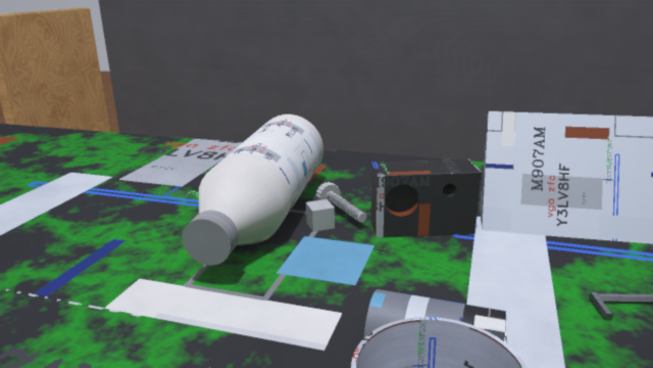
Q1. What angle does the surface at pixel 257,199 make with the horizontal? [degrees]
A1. 61

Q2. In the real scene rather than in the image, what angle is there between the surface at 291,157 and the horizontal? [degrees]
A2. 52

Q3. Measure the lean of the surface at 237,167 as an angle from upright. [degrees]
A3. 67

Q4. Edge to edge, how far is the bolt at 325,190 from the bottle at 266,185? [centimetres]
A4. 1.0

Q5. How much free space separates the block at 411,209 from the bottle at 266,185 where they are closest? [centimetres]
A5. 5.3

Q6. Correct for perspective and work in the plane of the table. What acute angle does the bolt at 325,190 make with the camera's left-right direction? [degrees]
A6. 61

